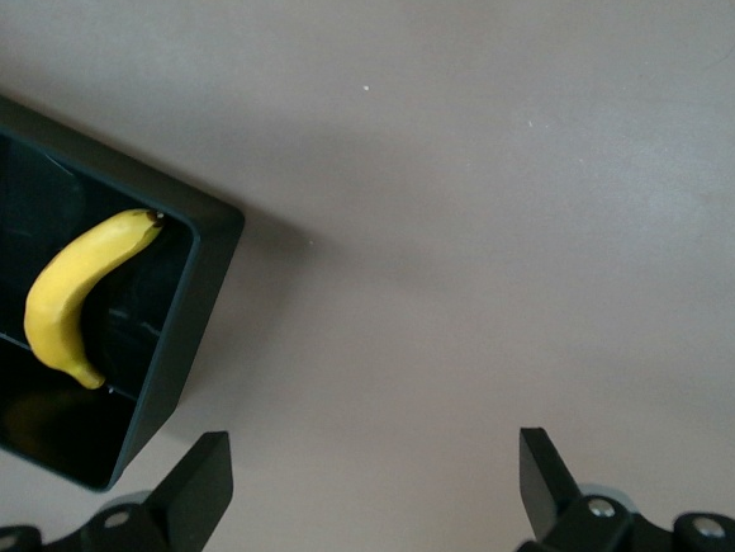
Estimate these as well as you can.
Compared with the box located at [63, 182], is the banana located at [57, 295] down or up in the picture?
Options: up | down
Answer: down
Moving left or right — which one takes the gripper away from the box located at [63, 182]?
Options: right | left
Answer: right
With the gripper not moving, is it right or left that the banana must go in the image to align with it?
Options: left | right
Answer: right
